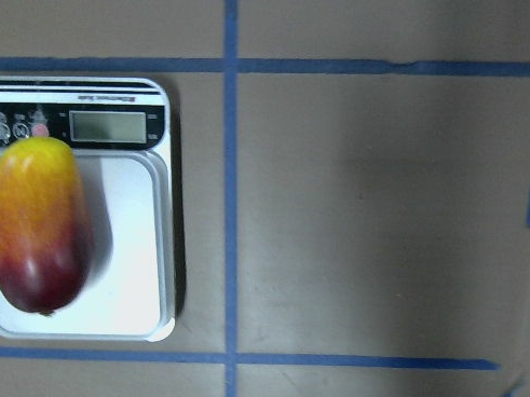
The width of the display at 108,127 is 2 cm.
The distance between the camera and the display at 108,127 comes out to 38 cm.
